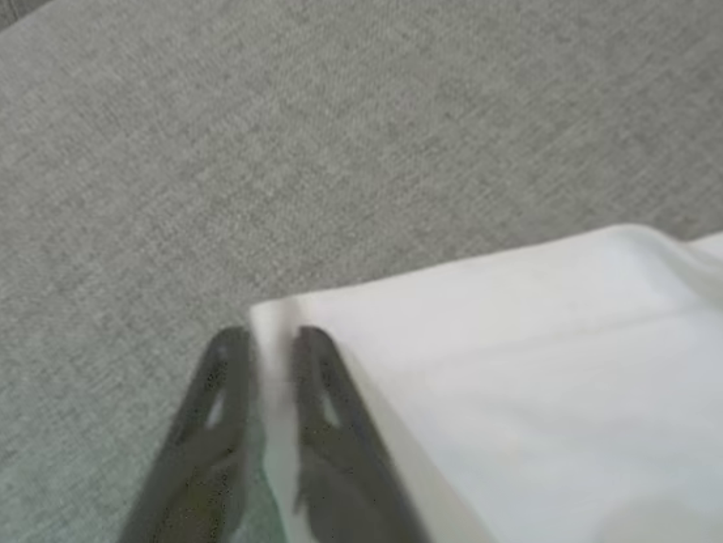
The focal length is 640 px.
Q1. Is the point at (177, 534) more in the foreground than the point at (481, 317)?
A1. Yes

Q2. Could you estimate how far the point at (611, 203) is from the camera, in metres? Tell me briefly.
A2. The camera sees the point at (611, 203) at a depth of 0.119 m.

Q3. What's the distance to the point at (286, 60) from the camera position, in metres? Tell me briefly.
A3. The point at (286, 60) lies at roughly 0.130 m from the camera.

